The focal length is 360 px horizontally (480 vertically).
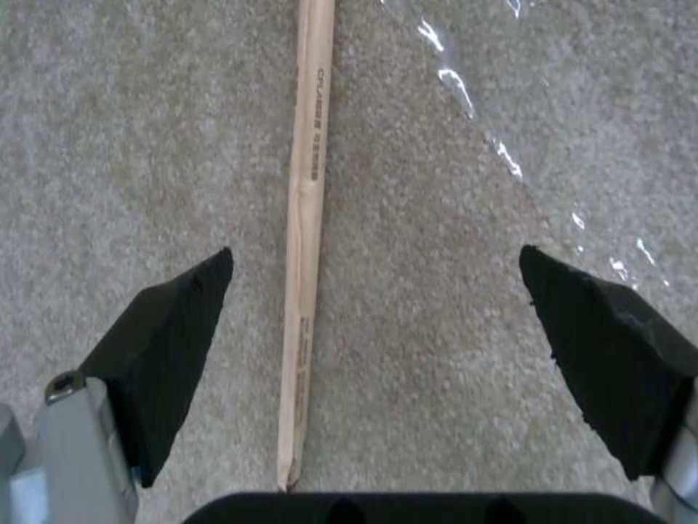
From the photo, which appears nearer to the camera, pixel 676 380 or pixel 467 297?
pixel 676 380

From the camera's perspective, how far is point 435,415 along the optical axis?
7.01 inches

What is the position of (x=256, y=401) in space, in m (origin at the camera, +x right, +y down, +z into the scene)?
(-0.050, 0.056, 0.190)

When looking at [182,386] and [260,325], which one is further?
[260,325]

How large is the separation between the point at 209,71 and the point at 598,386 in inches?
7.02

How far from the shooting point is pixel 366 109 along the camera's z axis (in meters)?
0.163

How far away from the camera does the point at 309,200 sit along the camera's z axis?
0.521 feet

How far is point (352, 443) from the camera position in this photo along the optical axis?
186 millimetres

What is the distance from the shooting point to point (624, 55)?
0.473 ft

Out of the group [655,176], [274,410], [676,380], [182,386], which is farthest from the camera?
[274,410]

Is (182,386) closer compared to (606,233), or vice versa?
(182,386)

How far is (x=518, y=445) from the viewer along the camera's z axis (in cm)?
17.4

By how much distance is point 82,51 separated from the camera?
17.7cm

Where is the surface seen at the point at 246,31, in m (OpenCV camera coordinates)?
(-0.048, -0.080, 0.164)

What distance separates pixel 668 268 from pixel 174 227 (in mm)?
231

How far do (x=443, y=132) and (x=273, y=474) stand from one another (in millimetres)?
159

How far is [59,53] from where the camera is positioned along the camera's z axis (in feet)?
0.589

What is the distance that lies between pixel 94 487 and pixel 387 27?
156mm

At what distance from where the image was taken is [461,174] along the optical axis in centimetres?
16.1

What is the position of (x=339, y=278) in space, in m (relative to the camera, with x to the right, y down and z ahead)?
(-0.005, 0.006, 0.176)

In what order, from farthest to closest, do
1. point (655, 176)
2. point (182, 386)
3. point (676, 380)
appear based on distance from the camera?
point (655, 176) → point (182, 386) → point (676, 380)

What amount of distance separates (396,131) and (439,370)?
8.9cm

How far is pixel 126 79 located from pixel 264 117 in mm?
73
